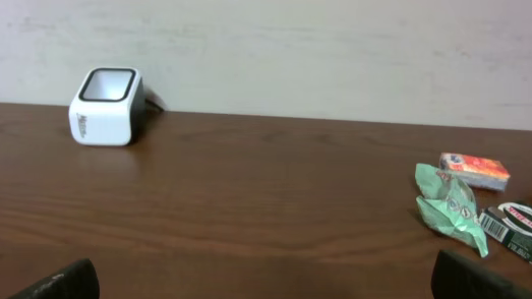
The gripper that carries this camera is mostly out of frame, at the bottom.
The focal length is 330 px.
Query: What's the horizontal offset of the green packet at (x=447, y=202) from the tool tip in this view? Round it.
Result: Right by 21 centimeters.
